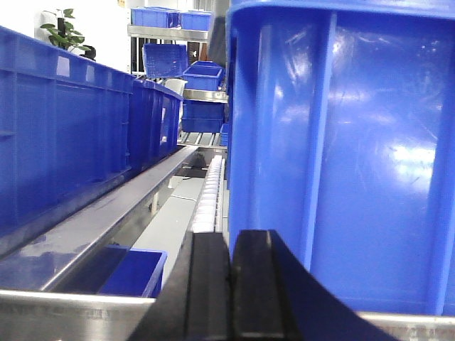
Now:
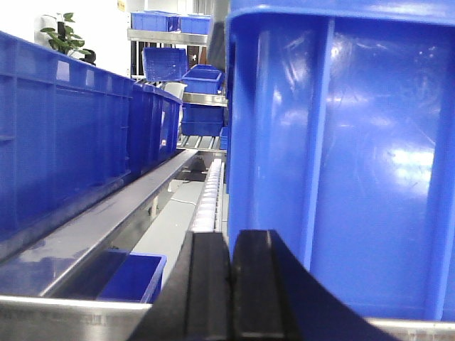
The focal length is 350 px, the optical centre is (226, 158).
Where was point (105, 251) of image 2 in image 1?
[106, 246]
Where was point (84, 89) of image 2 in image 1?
[84, 84]
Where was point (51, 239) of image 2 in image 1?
[52, 234]
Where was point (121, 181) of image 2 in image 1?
[122, 177]
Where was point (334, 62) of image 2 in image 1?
[336, 56]
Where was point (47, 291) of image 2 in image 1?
[47, 286]
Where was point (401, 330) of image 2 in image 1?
[400, 324]
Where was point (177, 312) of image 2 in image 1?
on the gripper
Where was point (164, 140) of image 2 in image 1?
[164, 136]
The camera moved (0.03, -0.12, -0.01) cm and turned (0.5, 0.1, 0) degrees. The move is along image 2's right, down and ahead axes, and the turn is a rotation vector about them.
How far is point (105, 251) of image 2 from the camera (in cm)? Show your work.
Match in image 1: (106, 246)
Lens distortion: small
Without the rotation = (106, 246) rotated by (-0.5, -0.1, 0) degrees = (105, 249)
Disparity in y = 249 - 251 = -2 px, too small to triangulate
Estimated depth: about 30.7 cm
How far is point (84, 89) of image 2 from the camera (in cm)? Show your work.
Match in image 1: (84, 84)
Lens distortion: small
Without the rotation = (84, 84) rotated by (-0.5, -0.1, 0) degrees = (84, 87)
Disparity in y = 87 - 89 = -2 px, too small to triangulate
Estimated depth: about 41.3 cm
